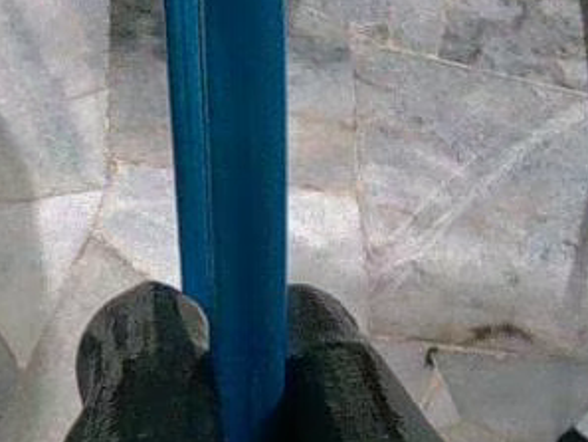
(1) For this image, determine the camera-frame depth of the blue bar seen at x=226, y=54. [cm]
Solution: 6.6
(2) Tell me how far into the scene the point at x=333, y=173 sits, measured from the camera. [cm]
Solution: 82.9
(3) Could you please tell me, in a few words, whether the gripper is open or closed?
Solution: Closed around something
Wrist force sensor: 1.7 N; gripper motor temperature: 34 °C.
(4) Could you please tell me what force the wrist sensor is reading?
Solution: The wrist force sensor is reading 1.7 N.
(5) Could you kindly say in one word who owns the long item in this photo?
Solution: Unknown
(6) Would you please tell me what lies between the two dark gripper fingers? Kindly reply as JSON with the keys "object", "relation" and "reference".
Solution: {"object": "blue bar", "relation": "between", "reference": "gripper fingers"}
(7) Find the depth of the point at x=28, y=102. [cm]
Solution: 70.0
